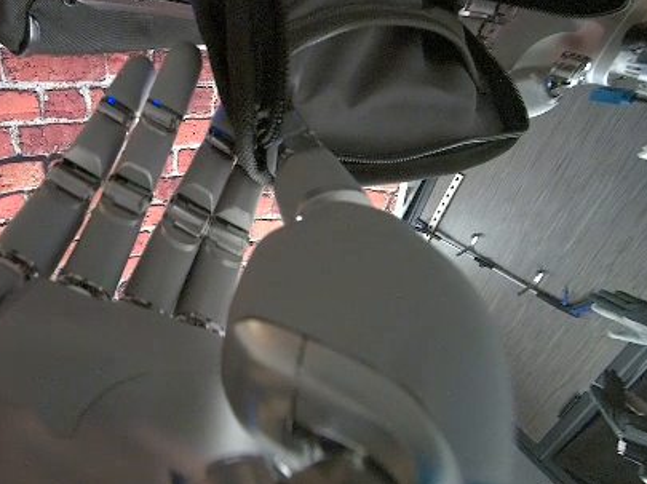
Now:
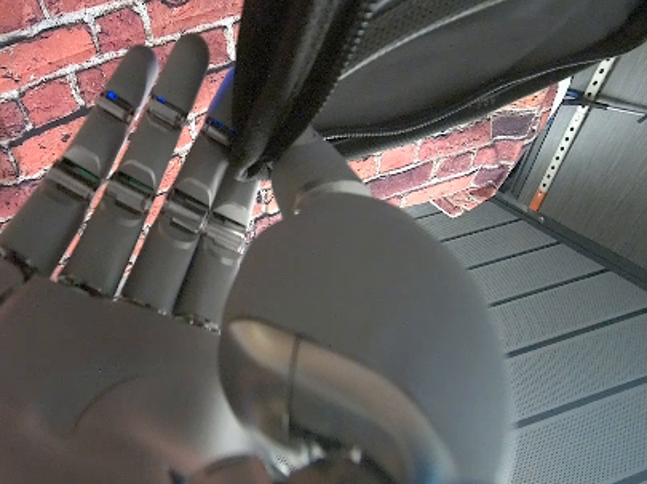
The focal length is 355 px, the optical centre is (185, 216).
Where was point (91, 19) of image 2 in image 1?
[42, 91]
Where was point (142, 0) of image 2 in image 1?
[88, 87]
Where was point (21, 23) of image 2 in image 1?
out of view
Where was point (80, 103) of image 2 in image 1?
[17, 151]
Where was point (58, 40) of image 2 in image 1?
[9, 99]
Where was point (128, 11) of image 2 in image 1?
[74, 92]
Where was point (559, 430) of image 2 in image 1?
out of view
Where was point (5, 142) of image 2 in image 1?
out of view
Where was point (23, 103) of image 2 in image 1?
out of view
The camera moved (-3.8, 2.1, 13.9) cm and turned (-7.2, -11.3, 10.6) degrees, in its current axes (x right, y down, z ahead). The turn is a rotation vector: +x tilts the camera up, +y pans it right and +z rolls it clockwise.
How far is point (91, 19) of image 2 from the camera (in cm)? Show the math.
In image 1: (42, 91)
Lens distortion: small, but non-square pixels can throw off triangulation
Estimated depth ≈ 57.4 cm
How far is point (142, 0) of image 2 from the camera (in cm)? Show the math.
In image 1: (88, 87)
Lens distortion: small, but non-square pixels can throw off triangulation
Estimated depth ≈ 58.3 cm
